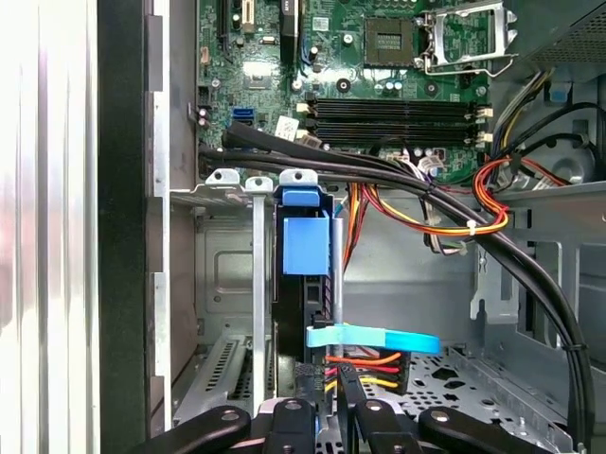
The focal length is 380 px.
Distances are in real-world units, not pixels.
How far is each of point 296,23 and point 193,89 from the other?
0.101 meters

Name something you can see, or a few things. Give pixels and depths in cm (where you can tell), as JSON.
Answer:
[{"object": "flat blue cable", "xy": [373, 338]}, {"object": "disk", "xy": [305, 256], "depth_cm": 17.1}]

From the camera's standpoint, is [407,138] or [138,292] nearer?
[138,292]

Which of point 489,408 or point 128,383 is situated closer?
point 128,383

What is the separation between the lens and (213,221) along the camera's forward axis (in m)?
0.320

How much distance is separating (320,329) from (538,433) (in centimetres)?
14.5

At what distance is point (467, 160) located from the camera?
1.045 ft

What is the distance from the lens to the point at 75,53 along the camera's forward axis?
0.313 m

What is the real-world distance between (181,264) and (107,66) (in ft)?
0.504

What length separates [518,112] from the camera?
1.017 feet

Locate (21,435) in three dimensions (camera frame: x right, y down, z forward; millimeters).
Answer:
(-242, 175, 318)

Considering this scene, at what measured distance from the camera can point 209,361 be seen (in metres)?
0.263

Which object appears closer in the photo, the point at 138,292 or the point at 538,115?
the point at 138,292

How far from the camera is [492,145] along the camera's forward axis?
0.308 meters

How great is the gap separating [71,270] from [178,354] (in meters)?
0.144

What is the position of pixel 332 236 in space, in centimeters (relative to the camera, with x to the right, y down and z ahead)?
(1.4, 0.3, 18.2)

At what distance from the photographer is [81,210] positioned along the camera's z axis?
0.317 m

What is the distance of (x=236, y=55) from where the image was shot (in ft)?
1.003
